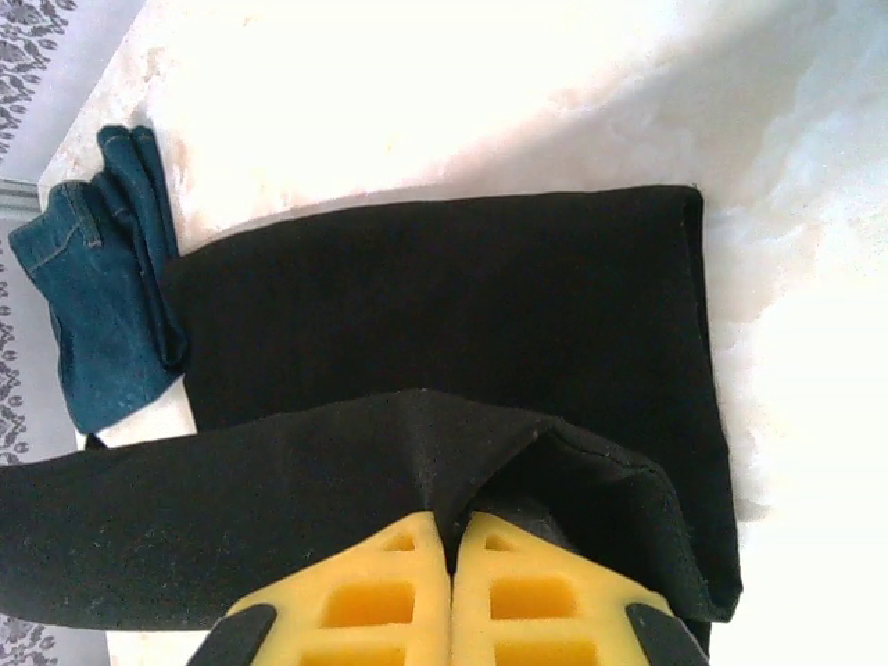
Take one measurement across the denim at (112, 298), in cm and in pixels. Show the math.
Real size ≈ 20.3 cm
Opposite edges: (79, 180), (143, 406)
Apparent size = sqrt((143 - 79)^2 + (406 - 180)^2) = 235 px
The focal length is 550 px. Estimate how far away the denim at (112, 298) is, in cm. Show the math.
Depth = focal length * real size / apparent size = 550 * 20.3 / 235 = 47.5 cm
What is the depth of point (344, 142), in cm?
31.6
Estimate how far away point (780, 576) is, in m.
0.18
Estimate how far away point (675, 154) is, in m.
0.20
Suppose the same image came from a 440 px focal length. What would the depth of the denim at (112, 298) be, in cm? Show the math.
Depth = focal length * real size / apparent size = 440 * 20.3 / 235 = 38.0 cm
